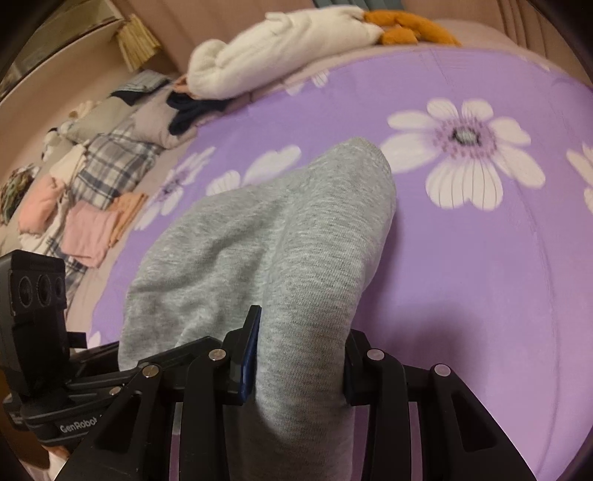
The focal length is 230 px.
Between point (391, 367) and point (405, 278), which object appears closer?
point (391, 367)

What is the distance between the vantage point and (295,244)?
10.5cm

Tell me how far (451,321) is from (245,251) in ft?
0.49

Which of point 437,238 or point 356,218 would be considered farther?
point 437,238

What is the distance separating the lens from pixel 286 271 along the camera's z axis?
0.324 ft

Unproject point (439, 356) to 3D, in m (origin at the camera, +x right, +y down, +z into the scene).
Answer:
(0.095, 0.067, 0.118)

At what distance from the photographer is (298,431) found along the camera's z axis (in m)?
0.07

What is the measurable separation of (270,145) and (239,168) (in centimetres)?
6.6

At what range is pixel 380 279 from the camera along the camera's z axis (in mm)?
166

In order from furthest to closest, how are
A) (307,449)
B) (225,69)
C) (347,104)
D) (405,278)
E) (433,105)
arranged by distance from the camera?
(225,69)
(347,104)
(433,105)
(405,278)
(307,449)

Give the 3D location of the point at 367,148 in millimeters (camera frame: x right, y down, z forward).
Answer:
(49, -73, 141)

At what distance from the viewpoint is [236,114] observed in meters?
0.54

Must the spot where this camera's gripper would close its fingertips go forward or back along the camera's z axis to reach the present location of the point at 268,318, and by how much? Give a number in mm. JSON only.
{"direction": "back", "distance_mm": 39}

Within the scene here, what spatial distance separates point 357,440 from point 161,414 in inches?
4.79

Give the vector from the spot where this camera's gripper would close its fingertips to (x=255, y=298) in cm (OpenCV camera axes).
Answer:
(-2.6, -0.9, 0.9)

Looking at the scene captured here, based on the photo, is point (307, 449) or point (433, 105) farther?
point (433, 105)

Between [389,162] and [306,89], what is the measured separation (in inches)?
13.84

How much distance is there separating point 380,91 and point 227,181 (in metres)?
0.33

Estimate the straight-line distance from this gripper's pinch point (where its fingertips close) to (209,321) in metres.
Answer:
0.06

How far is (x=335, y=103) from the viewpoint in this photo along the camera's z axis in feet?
1.19

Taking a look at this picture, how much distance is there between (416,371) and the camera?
0.07m

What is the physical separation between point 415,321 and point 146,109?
108.3 cm

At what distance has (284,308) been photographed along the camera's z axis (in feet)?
0.29

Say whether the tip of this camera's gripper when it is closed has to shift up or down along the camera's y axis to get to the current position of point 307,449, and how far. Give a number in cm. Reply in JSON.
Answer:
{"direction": "down", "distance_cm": 4.0}

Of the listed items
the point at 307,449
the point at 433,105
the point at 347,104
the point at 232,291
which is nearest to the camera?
the point at 307,449

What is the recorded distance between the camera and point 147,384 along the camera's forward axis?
2.21 inches

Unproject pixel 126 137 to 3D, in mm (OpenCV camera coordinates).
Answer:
(-753, -518, 708)
